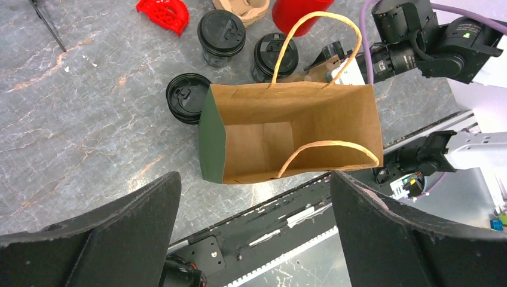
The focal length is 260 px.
Q1. Q: lateral offset of the black lid at (189, 86) from the end effector's fingertips.
A1. 130 mm to the left.

Q2. How far ahead of the fingertips is the black coffee cup at (268, 46), measured along the gripper's pointing direction?
A2. 376 mm.

Q3. lateral delta fingertips to the black coffee cup at (268, 46)
A3. 26 mm to the right.

